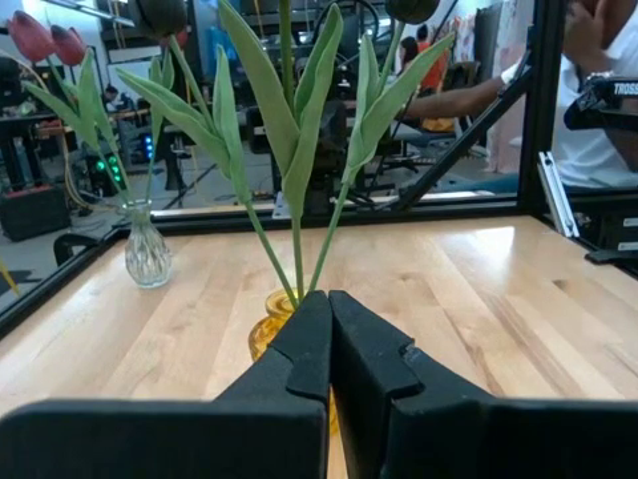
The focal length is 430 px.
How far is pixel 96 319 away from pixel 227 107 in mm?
342

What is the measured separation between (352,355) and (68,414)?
52 mm

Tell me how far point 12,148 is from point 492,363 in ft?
14.669

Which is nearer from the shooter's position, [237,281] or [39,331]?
[39,331]

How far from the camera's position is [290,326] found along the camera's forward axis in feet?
0.271

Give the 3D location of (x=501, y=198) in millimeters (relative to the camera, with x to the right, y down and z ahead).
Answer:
(325, -72, 795)

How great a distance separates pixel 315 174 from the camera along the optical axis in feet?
2.447

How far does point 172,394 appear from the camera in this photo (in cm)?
36.0

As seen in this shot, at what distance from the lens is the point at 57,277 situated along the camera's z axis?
1.895 ft

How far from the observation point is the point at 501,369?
0.377 m

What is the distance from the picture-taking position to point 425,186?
2.456 ft

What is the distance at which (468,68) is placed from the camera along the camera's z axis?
3.847m

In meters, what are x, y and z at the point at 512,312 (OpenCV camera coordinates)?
(0.201, 0.076, 0.463)

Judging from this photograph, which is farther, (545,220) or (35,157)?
(35,157)

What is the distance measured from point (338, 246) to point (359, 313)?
0.582m

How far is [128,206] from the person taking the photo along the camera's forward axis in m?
0.539

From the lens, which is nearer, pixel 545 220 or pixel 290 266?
pixel 290 266
